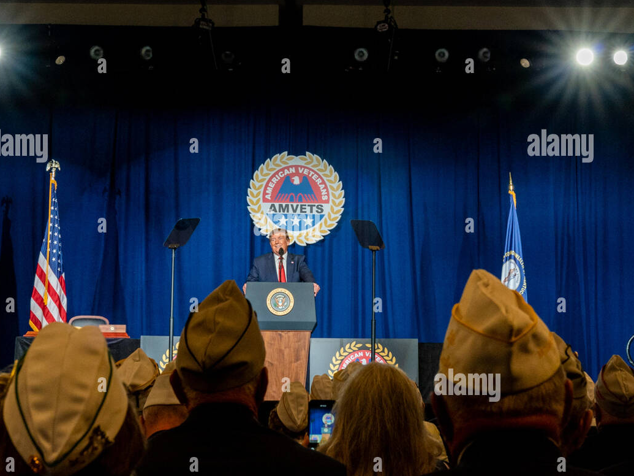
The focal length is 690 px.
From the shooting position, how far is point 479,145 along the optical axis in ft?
27.1

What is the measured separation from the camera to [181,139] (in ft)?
26.6

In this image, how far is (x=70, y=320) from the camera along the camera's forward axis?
283 inches

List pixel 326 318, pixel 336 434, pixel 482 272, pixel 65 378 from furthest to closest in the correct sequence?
pixel 326 318 → pixel 336 434 → pixel 482 272 → pixel 65 378

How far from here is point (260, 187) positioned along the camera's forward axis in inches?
318

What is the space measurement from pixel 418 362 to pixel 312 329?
118 cm

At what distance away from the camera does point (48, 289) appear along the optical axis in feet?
22.4

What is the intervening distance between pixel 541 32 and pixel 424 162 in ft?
6.56

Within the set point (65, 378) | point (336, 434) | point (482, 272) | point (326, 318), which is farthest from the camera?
point (326, 318)

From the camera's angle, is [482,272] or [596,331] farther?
[596,331]

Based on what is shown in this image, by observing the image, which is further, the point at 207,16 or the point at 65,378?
the point at 207,16

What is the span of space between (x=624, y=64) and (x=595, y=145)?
3.76ft

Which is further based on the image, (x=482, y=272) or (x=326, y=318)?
(x=326, y=318)

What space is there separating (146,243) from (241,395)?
21.9 feet

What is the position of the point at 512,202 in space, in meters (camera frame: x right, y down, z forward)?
(2.19, -0.40, 7.83)

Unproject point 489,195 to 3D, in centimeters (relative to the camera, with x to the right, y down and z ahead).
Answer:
(201, -49, 816)

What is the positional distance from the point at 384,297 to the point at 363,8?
11.3 feet

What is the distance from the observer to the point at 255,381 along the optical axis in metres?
1.56

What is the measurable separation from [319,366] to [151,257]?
295 cm

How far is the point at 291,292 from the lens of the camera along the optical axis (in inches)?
221

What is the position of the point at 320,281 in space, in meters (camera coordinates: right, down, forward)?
(0.03, 0.51, 7.96)

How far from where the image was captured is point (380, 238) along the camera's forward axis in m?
5.04

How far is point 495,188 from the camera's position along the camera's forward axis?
8.18 m
